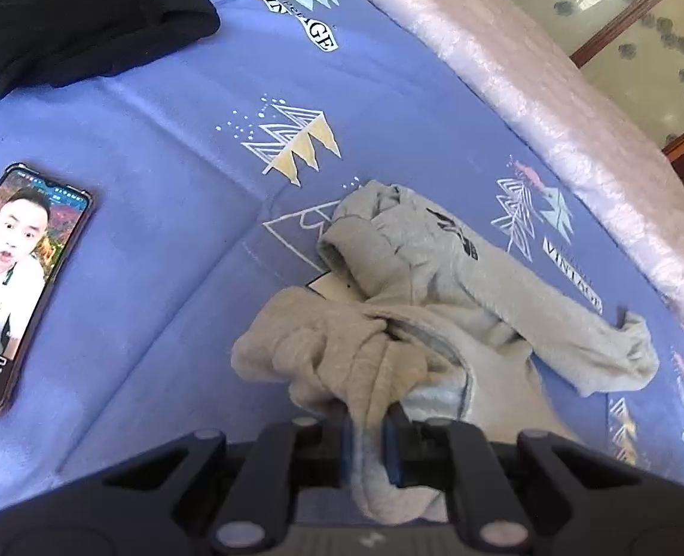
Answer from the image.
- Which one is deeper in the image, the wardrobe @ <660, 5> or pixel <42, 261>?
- Farther: the wardrobe @ <660, 5>
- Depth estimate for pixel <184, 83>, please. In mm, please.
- Close to 383 mm.
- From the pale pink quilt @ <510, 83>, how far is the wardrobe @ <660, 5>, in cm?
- Looks like 161.9 cm.
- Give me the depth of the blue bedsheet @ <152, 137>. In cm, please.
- 33.2 cm, roughly.
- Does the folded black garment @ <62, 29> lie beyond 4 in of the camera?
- yes
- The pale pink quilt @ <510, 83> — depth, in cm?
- About 79.5 cm.
